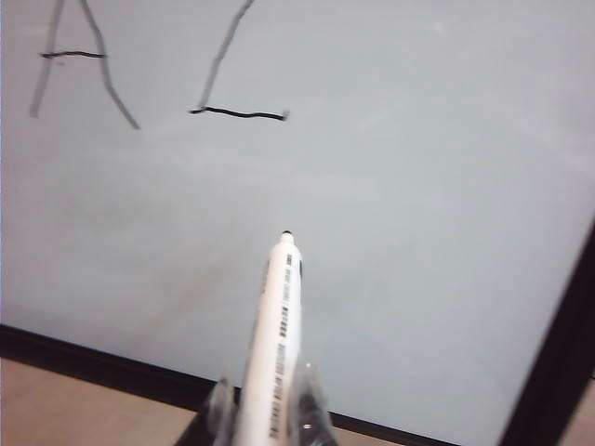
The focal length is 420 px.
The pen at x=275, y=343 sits 11.0 cm from the camera.
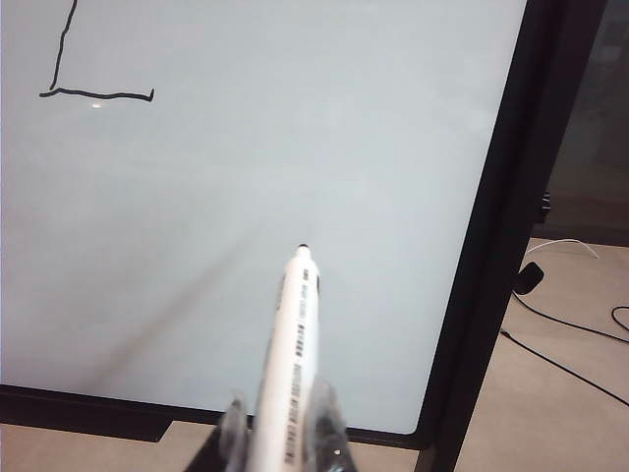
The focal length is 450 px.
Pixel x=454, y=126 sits 27.5 cm from the camera.
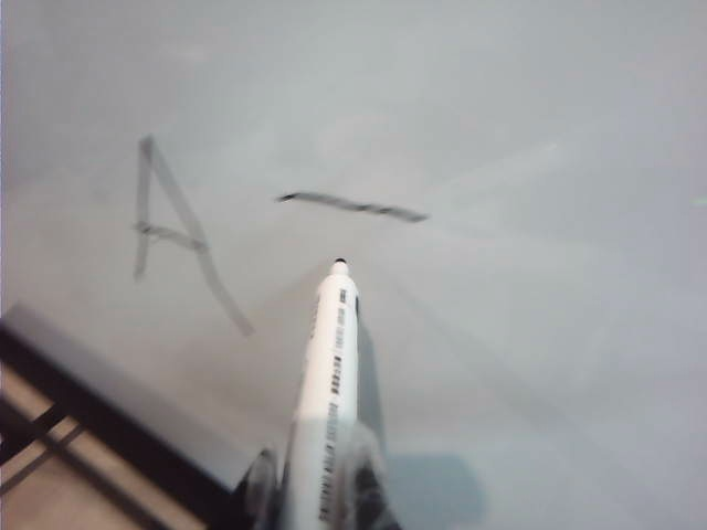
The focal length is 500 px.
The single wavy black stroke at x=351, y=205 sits 19.6 cm from the camera.
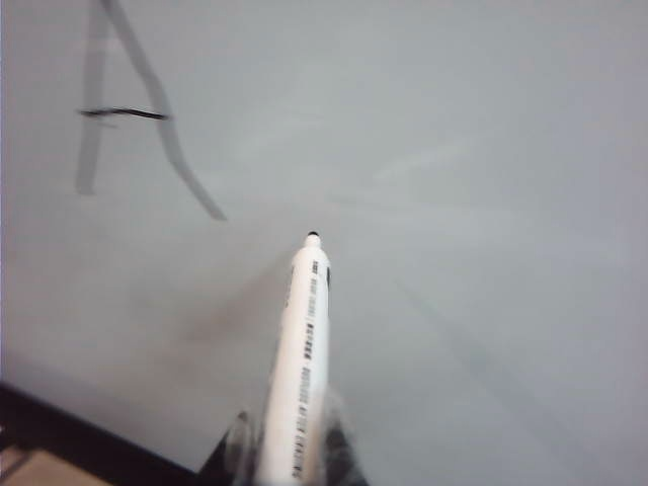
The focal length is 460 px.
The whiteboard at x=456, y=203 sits 19.3 cm from the camera.
